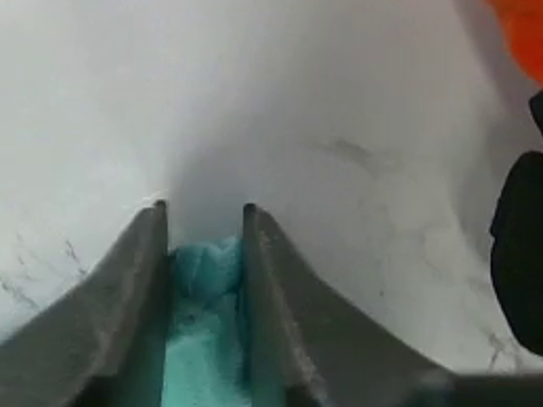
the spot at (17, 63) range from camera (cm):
16
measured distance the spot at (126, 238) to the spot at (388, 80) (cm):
5
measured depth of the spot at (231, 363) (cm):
16
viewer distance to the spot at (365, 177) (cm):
15
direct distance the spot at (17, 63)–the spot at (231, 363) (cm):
7
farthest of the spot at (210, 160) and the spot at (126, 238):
spot at (210, 160)
